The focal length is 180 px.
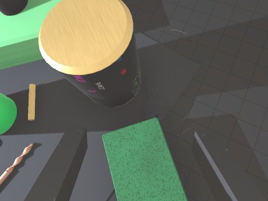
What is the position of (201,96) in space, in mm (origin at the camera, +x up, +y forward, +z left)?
(5, 219, -81)

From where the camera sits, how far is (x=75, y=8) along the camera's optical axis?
13.3 cm

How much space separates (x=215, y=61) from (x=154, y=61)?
76mm

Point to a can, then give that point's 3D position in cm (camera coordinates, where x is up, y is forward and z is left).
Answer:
(93, 46), at (3.7, 12.2, 2.8)

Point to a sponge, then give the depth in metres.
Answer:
(146, 178), 0.169 metres

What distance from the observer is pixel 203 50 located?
9.20 inches

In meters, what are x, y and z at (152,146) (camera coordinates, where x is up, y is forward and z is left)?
(-0.043, 0.175, -0.018)

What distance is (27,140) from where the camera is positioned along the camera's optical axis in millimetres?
224

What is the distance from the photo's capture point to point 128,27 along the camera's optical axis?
0.12 m

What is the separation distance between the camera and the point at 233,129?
20.6 cm

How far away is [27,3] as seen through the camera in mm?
278

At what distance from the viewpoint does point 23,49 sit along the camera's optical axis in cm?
22.5

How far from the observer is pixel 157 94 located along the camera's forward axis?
223 millimetres

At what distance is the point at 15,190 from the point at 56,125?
0.08m
